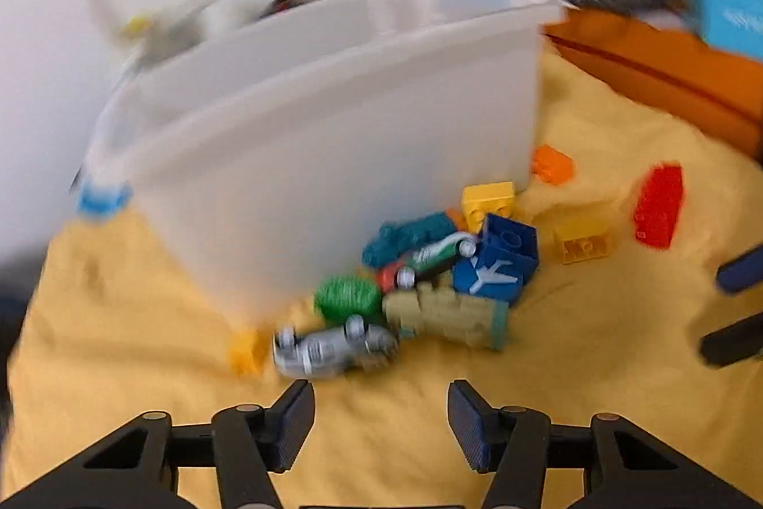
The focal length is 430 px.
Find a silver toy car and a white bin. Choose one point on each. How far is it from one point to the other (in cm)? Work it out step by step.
Silver toy car: at (363, 345), depth: about 19.5 cm
White bin: at (268, 149), depth: about 17.8 cm
Difference across the image: about 9.8 cm
Depth difference = 19.5 - 17.8 = 1.7 cm
Distance = sqrt(difference across the image^2 + depth difference^2) = sqrt(9.8^2 + 1.7^2) = 9.9 cm
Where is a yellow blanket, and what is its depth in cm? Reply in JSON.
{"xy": [122, 337], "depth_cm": 26.3}
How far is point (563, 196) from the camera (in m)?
0.273
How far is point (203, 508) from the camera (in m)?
0.165
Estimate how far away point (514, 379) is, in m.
0.186
